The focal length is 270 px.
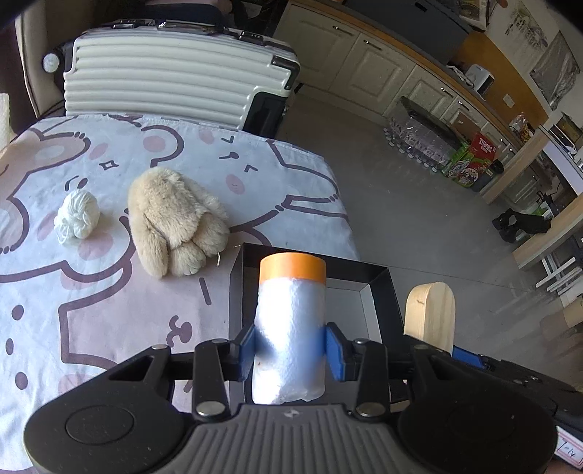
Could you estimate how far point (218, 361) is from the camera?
87 millimetres

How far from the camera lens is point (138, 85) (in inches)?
14.90

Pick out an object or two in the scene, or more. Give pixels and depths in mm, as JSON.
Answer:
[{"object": "roll", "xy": [291, 328], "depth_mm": 138}, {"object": "cartoon-print sheet", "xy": [91, 292], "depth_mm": 255}, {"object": "ribbed white suitcase", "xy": [167, 86], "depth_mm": 401}]

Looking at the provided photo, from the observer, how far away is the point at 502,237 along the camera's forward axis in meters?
1.34

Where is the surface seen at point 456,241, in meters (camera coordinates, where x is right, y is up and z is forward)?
(0.714, 0.107, 1.014)

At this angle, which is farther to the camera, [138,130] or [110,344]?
[138,130]

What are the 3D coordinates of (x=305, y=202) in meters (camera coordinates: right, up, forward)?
(0.026, 0.113, 0.466)

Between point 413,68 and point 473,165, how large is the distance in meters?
0.69

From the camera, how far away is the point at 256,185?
0.45 m

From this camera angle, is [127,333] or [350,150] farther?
[350,150]

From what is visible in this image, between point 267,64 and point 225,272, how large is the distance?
1.260 ft

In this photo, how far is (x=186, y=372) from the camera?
92 mm

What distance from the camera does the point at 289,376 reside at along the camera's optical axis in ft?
0.43

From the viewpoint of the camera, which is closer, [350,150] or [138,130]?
[138,130]

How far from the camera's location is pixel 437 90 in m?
1.14

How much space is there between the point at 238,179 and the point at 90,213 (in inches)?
9.75

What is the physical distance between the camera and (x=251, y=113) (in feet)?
1.60

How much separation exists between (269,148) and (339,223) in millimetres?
207
